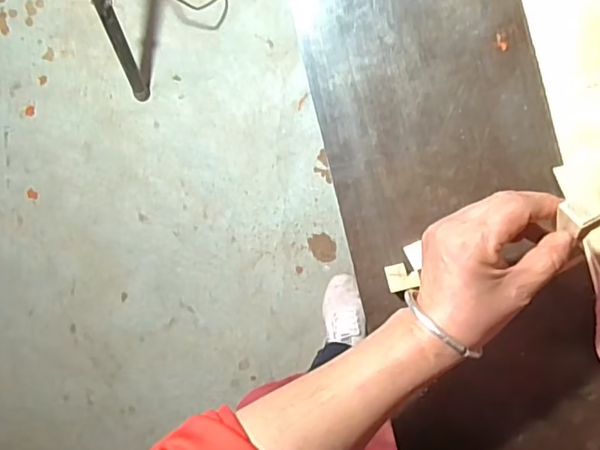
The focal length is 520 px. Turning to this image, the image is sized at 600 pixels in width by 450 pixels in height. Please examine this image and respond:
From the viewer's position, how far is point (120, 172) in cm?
134.5

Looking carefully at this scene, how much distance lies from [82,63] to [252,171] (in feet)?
1.749

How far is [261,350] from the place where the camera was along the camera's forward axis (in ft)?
4.446

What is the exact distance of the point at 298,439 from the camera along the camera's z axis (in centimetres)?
36.0

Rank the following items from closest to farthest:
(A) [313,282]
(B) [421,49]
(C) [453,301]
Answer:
(C) [453,301] < (B) [421,49] < (A) [313,282]

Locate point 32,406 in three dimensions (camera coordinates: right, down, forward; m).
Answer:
(-0.740, 0.498, 1.433)

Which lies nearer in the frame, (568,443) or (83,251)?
(568,443)

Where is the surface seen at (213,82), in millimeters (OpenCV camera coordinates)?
(-222, -365, 1301)

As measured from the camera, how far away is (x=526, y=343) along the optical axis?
1.683ft

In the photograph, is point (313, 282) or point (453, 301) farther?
point (313, 282)

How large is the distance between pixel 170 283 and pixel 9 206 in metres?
0.493

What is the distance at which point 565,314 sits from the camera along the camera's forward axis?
0.507 meters

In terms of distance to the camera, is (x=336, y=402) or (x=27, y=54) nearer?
(x=336, y=402)

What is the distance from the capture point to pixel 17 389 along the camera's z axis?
1.434 metres

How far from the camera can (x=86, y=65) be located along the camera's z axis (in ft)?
4.343

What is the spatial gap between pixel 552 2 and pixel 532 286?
278 mm

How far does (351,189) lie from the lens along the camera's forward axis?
0.518 m

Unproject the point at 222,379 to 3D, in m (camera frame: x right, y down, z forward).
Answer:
(-0.203, 0.396, 1.362)

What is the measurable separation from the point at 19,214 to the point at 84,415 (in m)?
0.573

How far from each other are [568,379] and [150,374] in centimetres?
112.6

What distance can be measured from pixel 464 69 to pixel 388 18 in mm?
88

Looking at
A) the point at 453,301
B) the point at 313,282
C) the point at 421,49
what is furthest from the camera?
the point at 313,282

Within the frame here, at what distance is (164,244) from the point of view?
1.359 m
